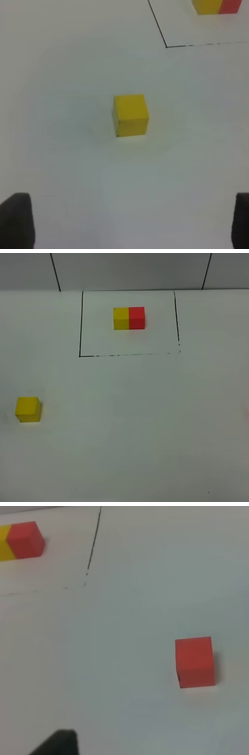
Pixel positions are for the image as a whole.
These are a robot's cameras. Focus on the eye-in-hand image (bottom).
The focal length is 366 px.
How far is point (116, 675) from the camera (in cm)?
41.6
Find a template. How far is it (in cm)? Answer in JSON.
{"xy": [13, 541], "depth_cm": 53.5}
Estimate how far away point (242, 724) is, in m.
0.362
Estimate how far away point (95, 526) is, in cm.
60.6
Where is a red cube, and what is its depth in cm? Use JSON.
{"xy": [195, 662], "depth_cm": 36.7}
